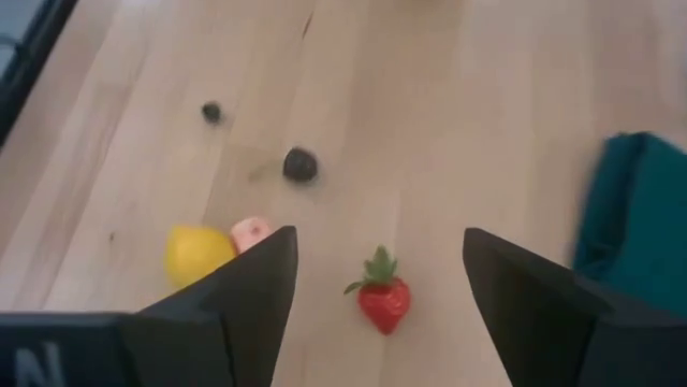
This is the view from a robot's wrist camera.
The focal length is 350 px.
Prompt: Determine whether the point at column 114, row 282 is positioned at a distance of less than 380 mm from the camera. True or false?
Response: true

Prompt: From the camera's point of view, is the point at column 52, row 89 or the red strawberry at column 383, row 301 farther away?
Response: the point at column 52, row 89

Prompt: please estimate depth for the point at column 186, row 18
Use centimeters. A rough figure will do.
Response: around 30 cm

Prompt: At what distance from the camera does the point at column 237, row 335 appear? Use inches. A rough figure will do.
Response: around 3 in

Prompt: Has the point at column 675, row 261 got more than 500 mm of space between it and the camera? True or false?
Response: false

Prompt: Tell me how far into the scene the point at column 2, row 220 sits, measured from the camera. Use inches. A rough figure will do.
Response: around 10 in

